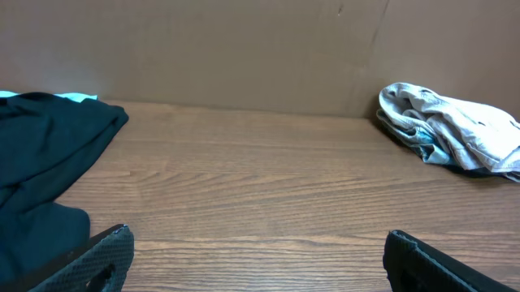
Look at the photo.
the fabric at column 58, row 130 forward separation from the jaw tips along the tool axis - 12 in
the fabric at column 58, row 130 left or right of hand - Left
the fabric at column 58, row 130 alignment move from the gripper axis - Left 12 in; down 3 in
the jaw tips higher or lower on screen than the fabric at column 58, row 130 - Lower
